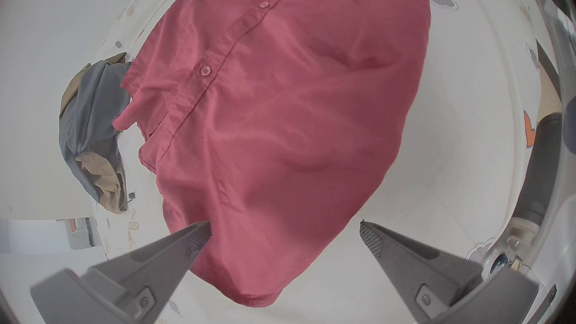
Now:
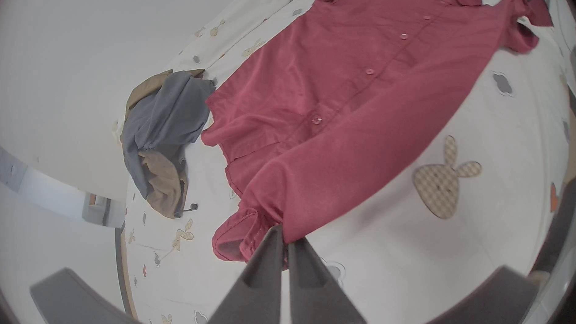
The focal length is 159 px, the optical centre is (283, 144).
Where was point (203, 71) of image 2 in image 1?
[125, 54]
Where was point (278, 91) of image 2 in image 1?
[178, 52]
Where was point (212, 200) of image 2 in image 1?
[141, 183]
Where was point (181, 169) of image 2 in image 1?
[118, 162]
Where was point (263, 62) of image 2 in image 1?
[165, 27]
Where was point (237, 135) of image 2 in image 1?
[142, 110]
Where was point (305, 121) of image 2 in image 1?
[192, 75]
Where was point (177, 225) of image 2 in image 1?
[126, 218]
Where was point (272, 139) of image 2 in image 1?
[169, 103]
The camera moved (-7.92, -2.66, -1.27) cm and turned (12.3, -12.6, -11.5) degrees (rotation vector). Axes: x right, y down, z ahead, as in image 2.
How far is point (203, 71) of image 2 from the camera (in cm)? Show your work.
In image 1: (125, 54)
Lens distortion: too large to triangulate
Depth by eye ≈ 52.7 cm
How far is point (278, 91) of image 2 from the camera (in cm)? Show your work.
In image 1: (178, 52)
Lens distortion: too large to triangulate
Depth by eye ≈ 26.9 cm
